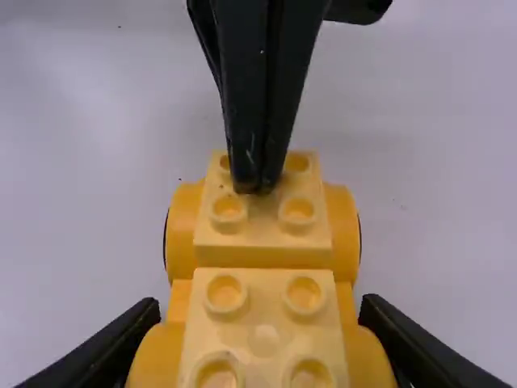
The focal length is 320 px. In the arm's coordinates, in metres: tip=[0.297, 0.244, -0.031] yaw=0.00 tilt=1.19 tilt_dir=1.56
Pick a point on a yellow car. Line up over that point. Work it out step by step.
Yellow car: at (262, 251)
Going straight down, the gripper lands at: (261, 313)
Gap right in the image ≈ -0.001 m
Gap up in the image ≈ 0.002 m
Image right, in the arm's axes = (cos(yaw), sin(yaw)) = (cos(0.00), sin(0.00)) = (1.000, 0.000)
Image up, in the arm's axes = (-sin(yaw), cos(yaw)) = (0.000, 1.000)
Move = gap right × image right + gap up × image up = -0.001 × (1.000, 0.000) + 0.002 × (0.000, 1.000) = (-0.001, 0.002) m
Goal = tip + move = (0.297, 0.244) + (-0.001, 0.002) = (0.296, 0.246) m
Length of the move = √((-0.001)² + 0.002²) = 0.002 m
Lined up to begin with (within 0.02 m)? 0.002 < 0.02, so yes
